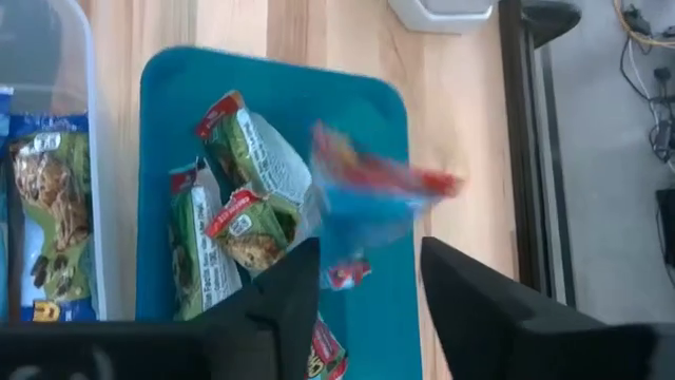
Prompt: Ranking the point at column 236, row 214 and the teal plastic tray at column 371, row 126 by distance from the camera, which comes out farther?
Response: teal plastic tray at column 371, row 126

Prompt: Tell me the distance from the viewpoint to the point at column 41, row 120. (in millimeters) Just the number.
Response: 154

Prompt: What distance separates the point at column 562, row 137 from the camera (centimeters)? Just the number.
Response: 176.5

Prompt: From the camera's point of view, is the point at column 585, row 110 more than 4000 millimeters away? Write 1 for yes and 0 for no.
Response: 0

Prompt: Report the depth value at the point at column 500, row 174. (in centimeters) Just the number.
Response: 31.8

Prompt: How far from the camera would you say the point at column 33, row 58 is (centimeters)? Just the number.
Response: 17.6

